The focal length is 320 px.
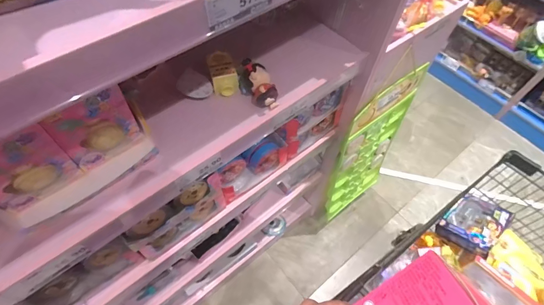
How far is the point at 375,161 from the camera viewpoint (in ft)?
4.21

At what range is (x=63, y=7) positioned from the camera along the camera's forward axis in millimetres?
319

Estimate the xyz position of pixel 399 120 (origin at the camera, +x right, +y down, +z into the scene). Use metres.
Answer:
(0.442, -0.113, 1.100)

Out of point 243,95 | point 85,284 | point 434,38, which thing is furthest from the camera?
point 434,38

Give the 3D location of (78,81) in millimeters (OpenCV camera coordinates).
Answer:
(-173, -64, 283)

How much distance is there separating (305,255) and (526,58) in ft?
4.82

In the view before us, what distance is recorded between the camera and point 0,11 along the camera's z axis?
300 millimetres

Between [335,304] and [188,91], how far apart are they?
17.83 inches

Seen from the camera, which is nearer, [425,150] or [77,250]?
[77,250]

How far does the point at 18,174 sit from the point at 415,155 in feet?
5.48

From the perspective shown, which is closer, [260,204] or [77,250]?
[77,250]

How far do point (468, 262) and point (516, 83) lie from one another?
1.33 m

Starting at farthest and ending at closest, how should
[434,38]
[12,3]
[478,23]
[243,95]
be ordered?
[478,23] > [434,38] > [243,95] > [12,3]

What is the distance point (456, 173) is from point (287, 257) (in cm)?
100.7

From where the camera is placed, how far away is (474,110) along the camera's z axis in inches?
75.09

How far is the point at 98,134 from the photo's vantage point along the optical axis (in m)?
0.49

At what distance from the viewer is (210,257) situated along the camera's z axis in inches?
39.82

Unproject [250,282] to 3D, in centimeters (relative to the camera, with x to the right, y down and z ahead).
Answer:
(-9.1, 56.3, 137.0)

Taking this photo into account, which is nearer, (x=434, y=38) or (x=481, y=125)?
(x=434, y=38)

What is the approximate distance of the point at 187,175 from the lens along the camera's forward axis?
1.755 feet

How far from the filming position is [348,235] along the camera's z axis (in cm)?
146.1

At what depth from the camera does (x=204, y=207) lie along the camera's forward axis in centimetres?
74.8

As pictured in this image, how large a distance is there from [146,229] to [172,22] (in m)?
0.44
